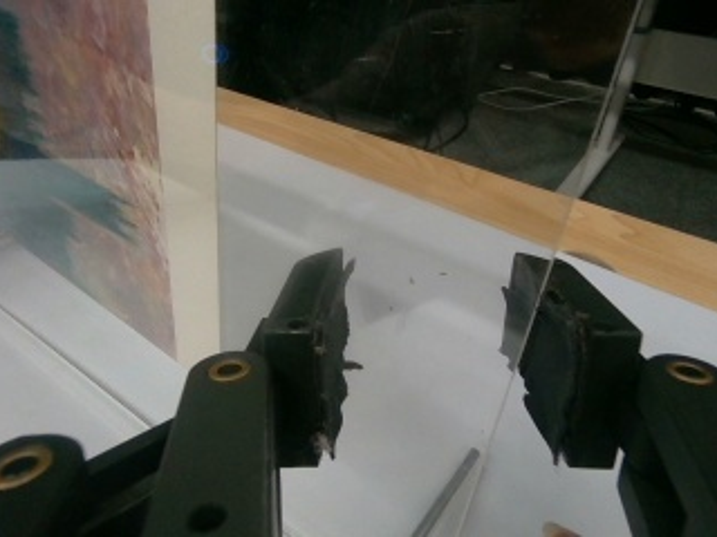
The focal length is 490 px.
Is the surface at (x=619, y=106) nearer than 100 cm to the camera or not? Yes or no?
No
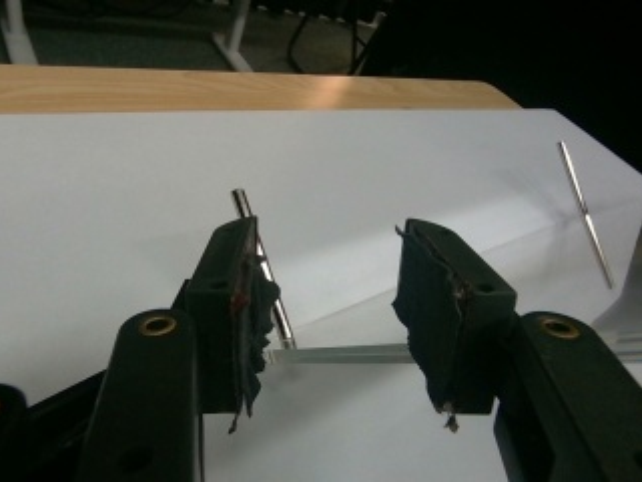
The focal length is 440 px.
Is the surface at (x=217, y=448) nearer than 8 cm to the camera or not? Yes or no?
No
